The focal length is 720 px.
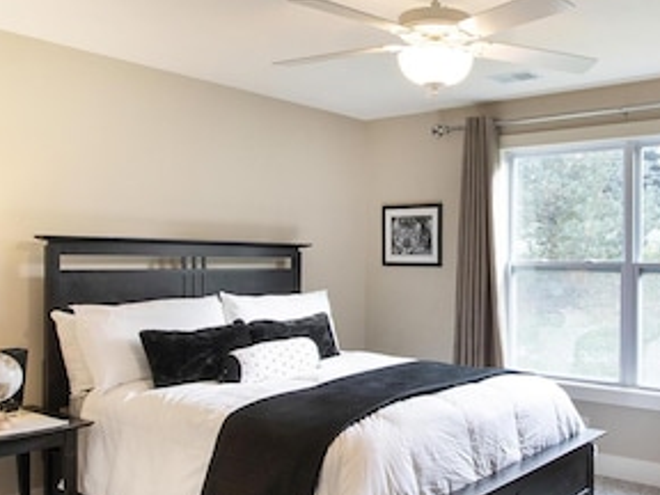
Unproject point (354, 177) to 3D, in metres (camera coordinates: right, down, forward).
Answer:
(0.22, -0.55, 5.76)

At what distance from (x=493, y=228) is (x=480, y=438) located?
2.04 m

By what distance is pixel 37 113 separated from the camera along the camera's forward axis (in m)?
4.15

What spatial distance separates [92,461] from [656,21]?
135 inches

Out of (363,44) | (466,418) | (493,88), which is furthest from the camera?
(493,88)

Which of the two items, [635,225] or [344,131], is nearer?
[635,225]

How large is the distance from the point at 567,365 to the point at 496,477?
1876 millimetres

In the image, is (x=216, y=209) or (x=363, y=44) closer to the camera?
(x=363, y=44)

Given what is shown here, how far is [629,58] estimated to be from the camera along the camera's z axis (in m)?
3.78

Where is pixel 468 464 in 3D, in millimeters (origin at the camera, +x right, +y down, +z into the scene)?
(590, 913, 2974)

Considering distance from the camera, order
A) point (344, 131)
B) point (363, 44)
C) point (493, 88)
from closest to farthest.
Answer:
point (363, 44) → point (493, 88) → point (344, 131)

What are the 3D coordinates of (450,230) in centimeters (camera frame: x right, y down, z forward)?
(90, -13, 527)

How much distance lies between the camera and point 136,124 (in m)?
4.54

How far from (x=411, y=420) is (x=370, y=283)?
9.73 feet

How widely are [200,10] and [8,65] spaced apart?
1183 mm

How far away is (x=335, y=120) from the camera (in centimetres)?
563

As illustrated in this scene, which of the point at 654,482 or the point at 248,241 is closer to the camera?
the point at 654,482

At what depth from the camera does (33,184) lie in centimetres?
414

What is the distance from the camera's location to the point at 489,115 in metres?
4.93

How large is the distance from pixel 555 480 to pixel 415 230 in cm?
250

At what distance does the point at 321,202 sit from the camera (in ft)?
18.1

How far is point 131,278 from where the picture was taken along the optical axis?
4395 mm

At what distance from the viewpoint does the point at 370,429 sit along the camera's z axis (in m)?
2.75
